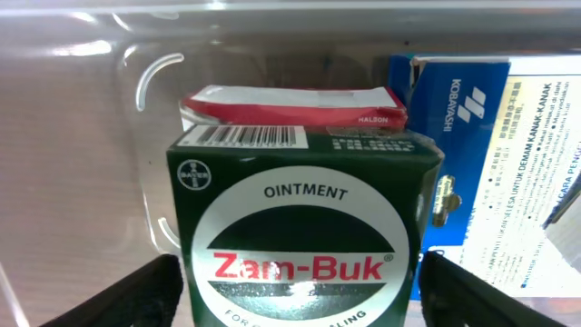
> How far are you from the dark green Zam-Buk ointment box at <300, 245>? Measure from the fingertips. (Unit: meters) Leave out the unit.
0.024
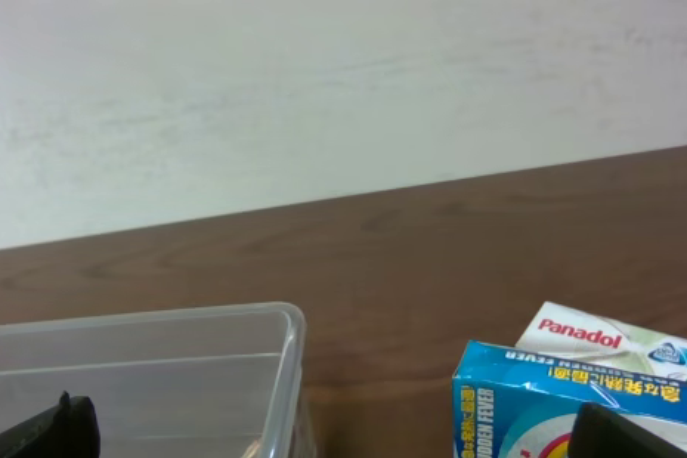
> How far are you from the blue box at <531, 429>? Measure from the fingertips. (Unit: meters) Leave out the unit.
0.124
